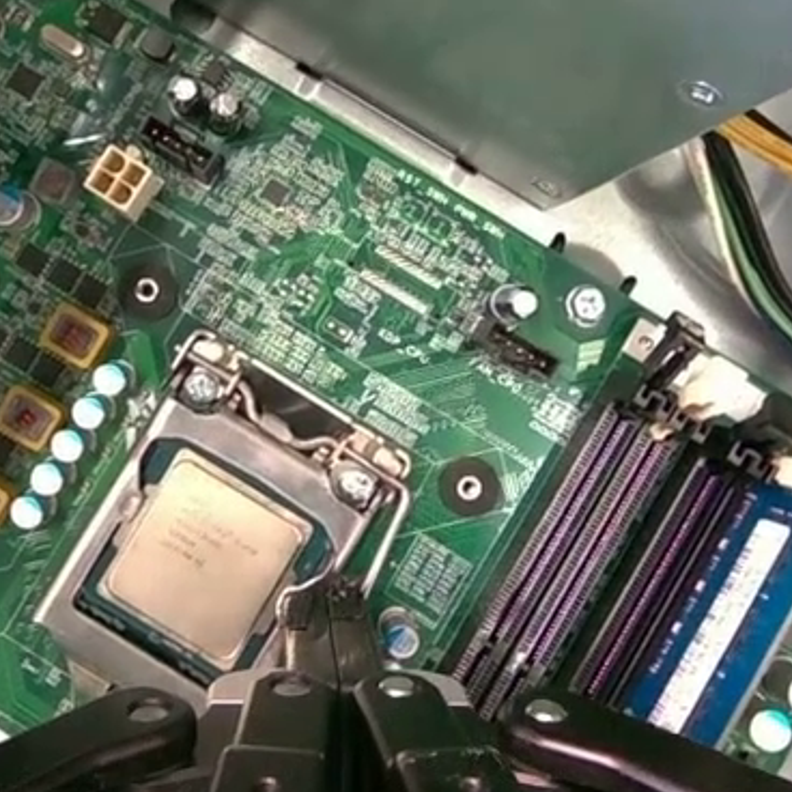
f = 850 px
### To line the blue memory module up vertically with the cpu in the picture, must the blue memory module slide to the right?
no

### Rotating the image by a half turn, which half holds the cpu, right or left?
right

